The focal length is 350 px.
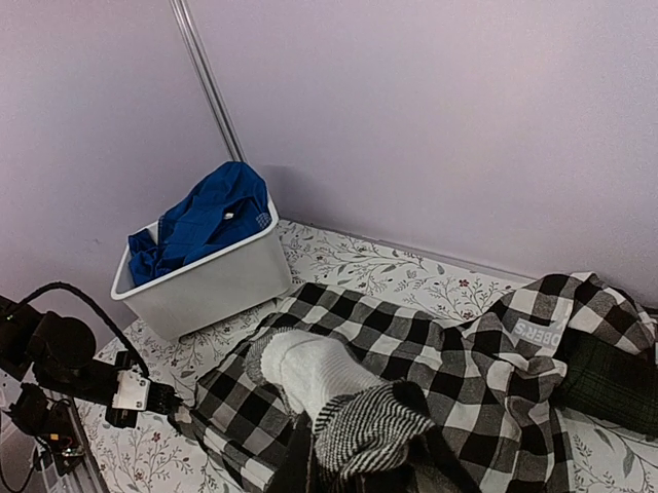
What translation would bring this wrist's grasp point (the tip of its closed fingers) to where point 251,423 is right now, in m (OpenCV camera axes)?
(-0.116, 0.206, 0.360)

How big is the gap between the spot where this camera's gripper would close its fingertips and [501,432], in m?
0.346

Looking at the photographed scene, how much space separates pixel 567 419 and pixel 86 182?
973 mm

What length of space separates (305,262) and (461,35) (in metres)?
0.540

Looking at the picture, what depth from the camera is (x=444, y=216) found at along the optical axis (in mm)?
607

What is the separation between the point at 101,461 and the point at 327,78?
809 mm

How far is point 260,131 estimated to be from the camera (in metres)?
0.820

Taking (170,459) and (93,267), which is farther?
(93,267)

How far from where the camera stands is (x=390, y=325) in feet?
1.810

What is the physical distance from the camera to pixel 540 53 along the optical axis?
1.122ft

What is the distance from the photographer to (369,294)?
627 mm

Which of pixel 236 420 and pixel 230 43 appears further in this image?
pixel 230 43

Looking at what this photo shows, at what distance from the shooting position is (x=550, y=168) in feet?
1.384

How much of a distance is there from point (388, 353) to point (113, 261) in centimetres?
66.3

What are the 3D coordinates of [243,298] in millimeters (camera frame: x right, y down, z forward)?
(-160, 98, 625)

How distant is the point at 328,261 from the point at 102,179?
1.820 feet

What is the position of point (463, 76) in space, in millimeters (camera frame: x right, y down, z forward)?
(188, -239, 434)

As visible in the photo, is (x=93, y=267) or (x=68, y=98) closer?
(x=68, y=98)

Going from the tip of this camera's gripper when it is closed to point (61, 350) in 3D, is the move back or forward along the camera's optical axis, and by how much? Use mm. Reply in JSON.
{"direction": "forward", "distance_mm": 178}

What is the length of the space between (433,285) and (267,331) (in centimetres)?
30.5

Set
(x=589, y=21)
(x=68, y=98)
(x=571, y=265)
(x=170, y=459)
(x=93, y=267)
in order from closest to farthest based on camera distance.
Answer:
(x=589, y=21) < (x=170, y=459) < (x=571, y=265) < (x=68, y=98) < (x=93, y=267)

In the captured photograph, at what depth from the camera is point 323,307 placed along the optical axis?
2.059ft

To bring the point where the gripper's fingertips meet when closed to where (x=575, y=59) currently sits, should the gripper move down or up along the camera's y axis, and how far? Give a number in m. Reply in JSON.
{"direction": "up", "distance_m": 0.280}

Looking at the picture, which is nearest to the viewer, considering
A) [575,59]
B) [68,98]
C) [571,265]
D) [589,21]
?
[589,21]

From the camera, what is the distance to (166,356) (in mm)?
627

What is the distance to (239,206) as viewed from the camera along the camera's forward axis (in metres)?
0.649

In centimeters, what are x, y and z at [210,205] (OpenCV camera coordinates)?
(-25.2, -8.2, 70.2)
